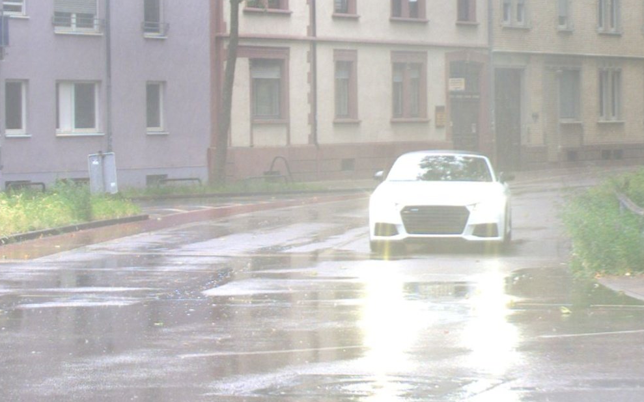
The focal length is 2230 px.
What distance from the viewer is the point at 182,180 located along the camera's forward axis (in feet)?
187

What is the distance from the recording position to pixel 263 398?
12790 millimetres

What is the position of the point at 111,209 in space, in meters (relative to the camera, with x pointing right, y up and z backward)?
(-3.58, -0.14, -38.01)

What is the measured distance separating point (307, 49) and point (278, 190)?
909 centimetres

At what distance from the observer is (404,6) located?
2860 inches

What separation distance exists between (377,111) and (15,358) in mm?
49430

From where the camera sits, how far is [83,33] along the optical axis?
195ft

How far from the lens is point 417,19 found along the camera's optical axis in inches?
2888

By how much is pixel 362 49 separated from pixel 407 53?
2830 millimetres

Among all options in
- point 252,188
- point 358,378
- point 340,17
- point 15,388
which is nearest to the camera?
point 358,378

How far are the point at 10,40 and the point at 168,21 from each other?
7.49 meters

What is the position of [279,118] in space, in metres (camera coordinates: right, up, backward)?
(-1.26, 2.45, -66.72)

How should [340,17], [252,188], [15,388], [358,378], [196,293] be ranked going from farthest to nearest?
[340,17] → [196,293] → [252,188] → [15,388] → [358,378]

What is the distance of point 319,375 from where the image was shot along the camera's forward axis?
545 inches

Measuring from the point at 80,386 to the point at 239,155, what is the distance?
37.7 m

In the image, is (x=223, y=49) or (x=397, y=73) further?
(x=397, y=73)

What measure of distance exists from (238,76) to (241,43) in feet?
3.07

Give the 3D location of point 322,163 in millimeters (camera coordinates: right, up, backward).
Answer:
(15, 1142, -68430)

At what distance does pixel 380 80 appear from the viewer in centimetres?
7159

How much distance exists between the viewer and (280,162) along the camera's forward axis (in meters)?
66.6

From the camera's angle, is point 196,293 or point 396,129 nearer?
point 196,293

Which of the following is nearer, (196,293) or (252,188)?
(252,188)

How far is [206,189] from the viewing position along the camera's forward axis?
5749 centimetres
